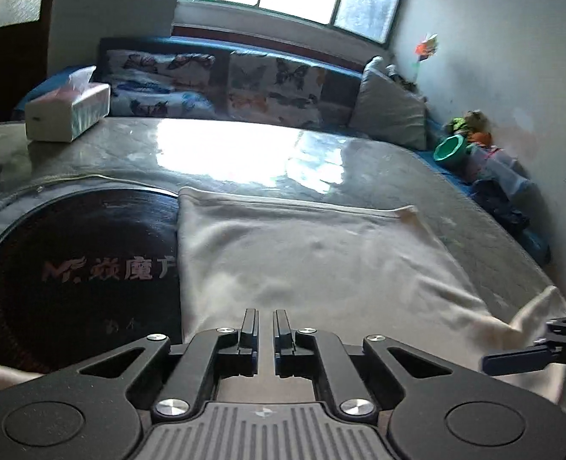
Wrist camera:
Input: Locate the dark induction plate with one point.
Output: x=71, y=271
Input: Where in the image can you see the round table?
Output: x=348, y=162
